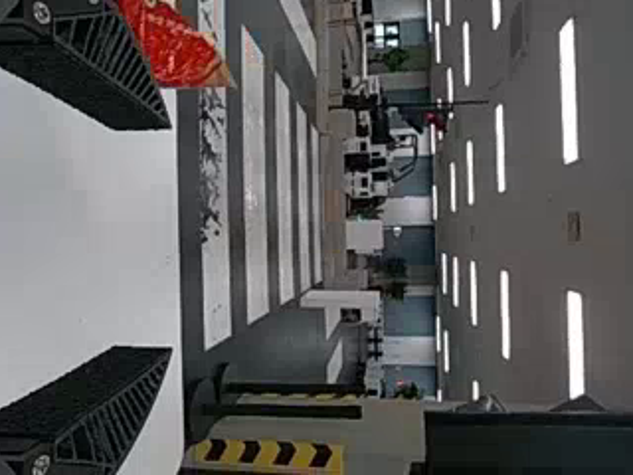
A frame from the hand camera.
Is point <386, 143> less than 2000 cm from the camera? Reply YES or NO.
YES.
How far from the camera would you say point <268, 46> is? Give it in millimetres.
Depth: 3865 mm.
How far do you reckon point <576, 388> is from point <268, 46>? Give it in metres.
Just about 4.092 m.
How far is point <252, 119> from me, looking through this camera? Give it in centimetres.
I'd say 339.1 cm.
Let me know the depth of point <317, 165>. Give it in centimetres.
Depth: 636.6 cm.
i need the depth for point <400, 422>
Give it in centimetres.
I'd estimate 256.4 cm.
